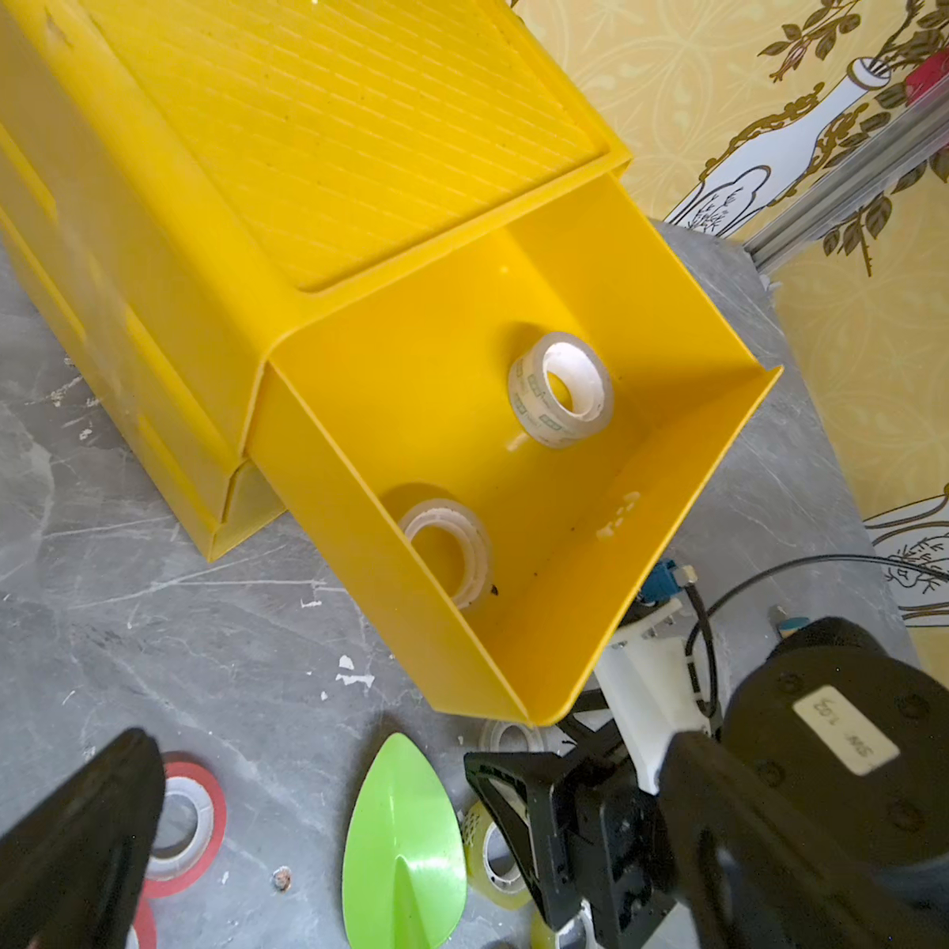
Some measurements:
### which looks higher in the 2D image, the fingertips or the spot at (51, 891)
The fingertips.

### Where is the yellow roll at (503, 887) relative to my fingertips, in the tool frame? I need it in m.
Right by 0.056 meters, down by 0.246 meters, forward by 0.101 meters.

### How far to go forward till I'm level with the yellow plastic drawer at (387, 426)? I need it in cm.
13.3 centimeters.

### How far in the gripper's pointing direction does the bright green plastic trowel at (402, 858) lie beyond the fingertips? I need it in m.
0.106 meters.

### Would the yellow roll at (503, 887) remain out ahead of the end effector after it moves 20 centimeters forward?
No.

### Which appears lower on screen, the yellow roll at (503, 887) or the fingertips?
The yellow roll at (503, 887).

